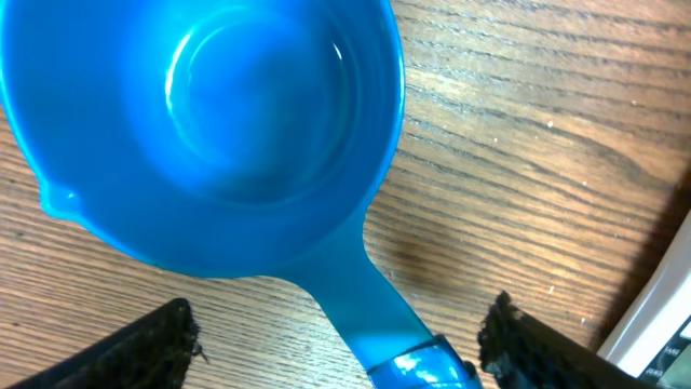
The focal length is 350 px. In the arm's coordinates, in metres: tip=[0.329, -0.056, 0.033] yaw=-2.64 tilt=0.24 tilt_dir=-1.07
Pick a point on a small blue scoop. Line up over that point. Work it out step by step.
Small blue scoop: pixel (205, 112)
Going straight down, the gripper lands at: (342, 319)
Offset right in the image ≈ -0.048 m
Offset up in the image ≈ 0.055 m
Image right, in the arm's axes = (cos(yaw), sin(yaw)) = (cos(-2.64), sin(-2.64)) = (-0.877, -0.481)
Image up, in the arm's axes = (-sin(yaw), cos(yaw)) = (0.481, -0.877)
Move = offset right * image right + offset up * image up = -0.048 * (-0.877, -0.481) + 0.055 * (0.481, -0.877) = (0.069, -0.025) m
Goal = tip + move = (0.329, -0.056) + (0.069, -0.025) = (0.398, -0.081) m
Length of the move = sqrt(0.069^2 + (-0.025)^2) = 0.073 m
Lined up already (within 0.02 m)? 0.073 >= 0.02, so no
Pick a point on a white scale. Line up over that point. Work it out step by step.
White scale: pixel (646, 346)
Going straight down, the gripper lands at: (342, 319)
Offset right in the image ≈ 0.109 m
Offset up in the image ≈ -0.024 m
Image right, in the arm's axes = (cos(yaw), sin(yaw)) = (cos(-2.64), sin(-2.64)) = (-0.877, -0.481)
Image up, in the arm's axes = (-sin(yaw), cos(yaw)) = (0.481, -0.877)
Move = offset right * image right + offset up * image up = 0.109 * (-0.877, -0.481) + (-0.024) * (0.481, -0.877) = (-0.107, -0.031) m
Goal = tip + move = (0.329, -0.056) + (-0.107, -0.031) = (0.222, -0.087) m
Length of the move = sqrt((-0.107)^2 + (-0.031)^2) = 0.111 m
Lined up already (within 0.02 m)? 0.111 >= 0.02, so no
